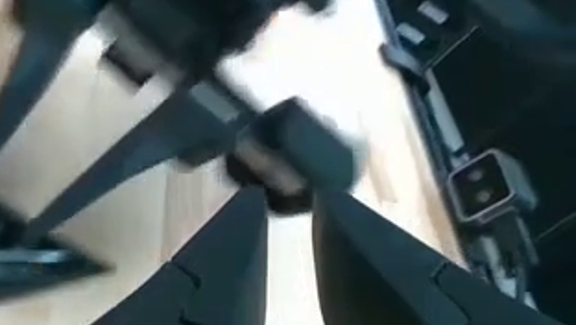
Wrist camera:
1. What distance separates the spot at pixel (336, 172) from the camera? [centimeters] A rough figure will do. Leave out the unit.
22
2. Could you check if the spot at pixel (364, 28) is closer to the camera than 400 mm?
no
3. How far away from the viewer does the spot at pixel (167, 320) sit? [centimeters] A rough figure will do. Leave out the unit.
6
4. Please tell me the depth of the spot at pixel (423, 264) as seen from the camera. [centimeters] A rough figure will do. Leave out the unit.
8
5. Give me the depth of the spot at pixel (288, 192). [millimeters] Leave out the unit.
244
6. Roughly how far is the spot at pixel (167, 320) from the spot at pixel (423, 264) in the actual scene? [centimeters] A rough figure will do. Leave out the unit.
3
